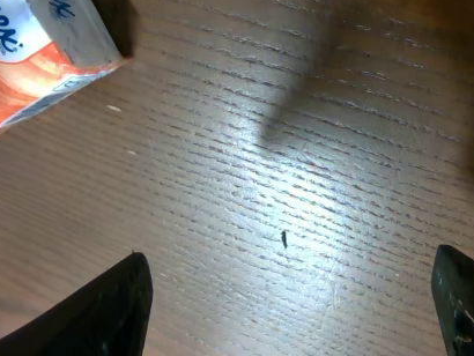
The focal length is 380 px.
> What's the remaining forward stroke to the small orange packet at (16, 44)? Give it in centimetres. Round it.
3 centimetres.
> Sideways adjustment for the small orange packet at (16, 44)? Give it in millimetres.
73 millimetres left.
